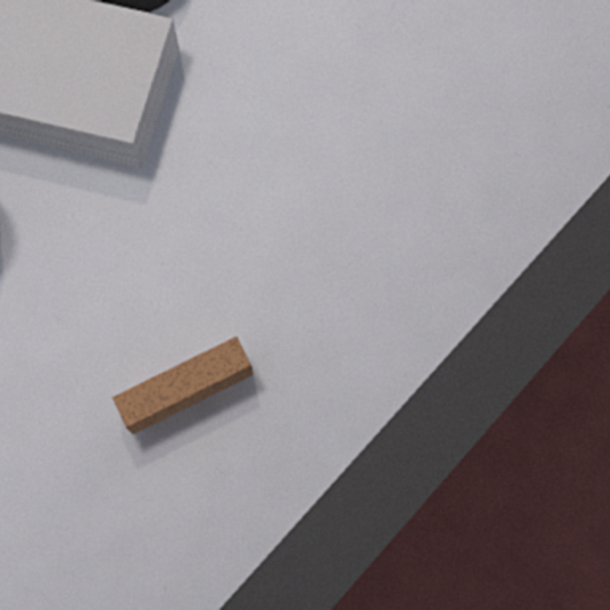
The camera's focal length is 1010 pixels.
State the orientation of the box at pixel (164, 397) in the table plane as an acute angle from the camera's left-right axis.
27 deg

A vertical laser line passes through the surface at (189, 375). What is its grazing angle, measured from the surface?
90 deg

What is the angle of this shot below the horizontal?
74 deg

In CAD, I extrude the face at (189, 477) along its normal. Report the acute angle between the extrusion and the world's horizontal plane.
90 deg

